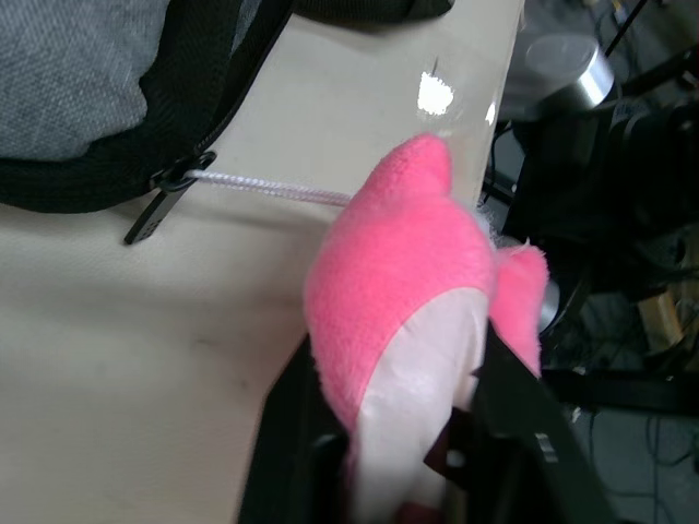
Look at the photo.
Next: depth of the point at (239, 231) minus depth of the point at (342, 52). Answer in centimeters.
Around -3.3 cm.

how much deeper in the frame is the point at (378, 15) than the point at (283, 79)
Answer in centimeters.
Around 2.5 cm.

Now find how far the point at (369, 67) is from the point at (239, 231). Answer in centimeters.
Around 7.9 cm.

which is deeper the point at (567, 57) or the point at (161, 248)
The point at (567, 57).

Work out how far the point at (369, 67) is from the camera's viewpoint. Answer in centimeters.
Around 15.0 cm.

